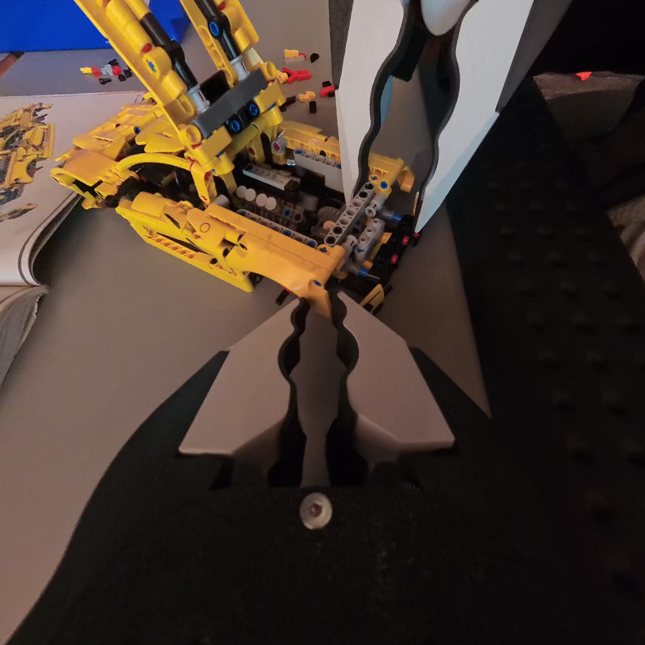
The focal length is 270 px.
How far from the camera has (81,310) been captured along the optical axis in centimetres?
18.7

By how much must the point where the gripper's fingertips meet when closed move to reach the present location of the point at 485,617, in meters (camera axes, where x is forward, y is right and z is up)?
(-0.114, 0.023, -0.057)

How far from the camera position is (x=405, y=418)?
2.80 inches

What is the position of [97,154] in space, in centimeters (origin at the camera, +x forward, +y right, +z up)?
(17.7, -14.7, 11.0)

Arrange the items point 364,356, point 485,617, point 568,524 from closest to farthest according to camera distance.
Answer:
1. point 485,617
2. point 364,356
3. point 568,524

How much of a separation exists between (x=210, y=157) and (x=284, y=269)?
0.065 meters

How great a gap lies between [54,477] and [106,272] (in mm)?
133

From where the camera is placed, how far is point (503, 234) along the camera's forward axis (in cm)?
18.0

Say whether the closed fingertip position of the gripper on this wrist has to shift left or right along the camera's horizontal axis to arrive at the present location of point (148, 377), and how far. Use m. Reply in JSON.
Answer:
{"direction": "left", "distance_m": 0.106}

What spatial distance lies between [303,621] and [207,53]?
49.8cm

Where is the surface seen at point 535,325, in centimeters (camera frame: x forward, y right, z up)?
(15.3, 12.0, -0.2)

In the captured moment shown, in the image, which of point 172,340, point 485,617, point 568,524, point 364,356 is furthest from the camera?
point 172,340

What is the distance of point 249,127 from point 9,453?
22.5 centimetres

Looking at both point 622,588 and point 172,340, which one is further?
point 172,340

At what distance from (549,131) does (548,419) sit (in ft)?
0.760

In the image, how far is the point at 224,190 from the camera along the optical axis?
6.57 inches

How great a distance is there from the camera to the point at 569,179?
0.196m

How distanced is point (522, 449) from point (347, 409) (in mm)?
113

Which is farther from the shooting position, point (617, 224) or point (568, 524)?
point (617, 224)

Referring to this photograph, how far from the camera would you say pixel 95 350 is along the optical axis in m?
0.174

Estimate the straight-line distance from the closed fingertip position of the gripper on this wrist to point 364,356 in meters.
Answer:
0.067

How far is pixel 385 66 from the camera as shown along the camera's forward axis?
0.431 feet

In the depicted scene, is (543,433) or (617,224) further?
(617,224)

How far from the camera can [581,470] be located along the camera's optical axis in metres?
0.122

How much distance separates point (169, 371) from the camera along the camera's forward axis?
16.7 centimetres

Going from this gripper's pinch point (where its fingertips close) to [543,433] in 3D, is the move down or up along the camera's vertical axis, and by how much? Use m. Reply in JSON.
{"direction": "down", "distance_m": 0.068}

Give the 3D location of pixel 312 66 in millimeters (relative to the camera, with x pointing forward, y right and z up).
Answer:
(315, -11, 298)
